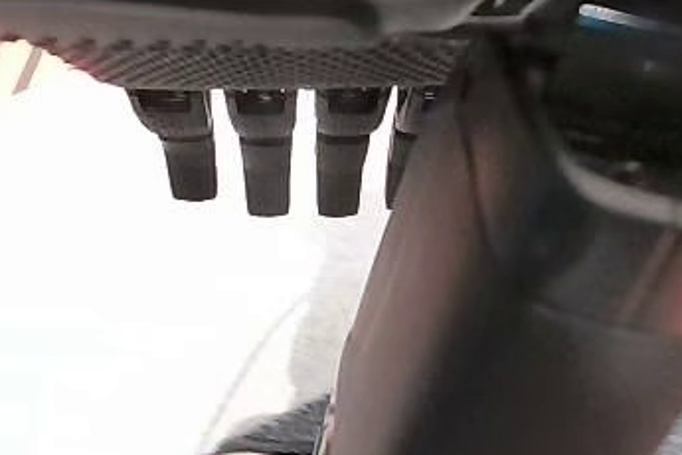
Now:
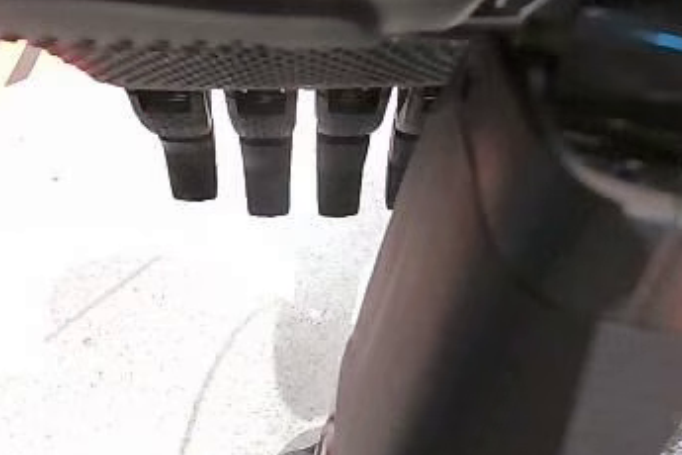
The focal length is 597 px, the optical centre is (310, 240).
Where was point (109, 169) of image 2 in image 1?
[98, 173]
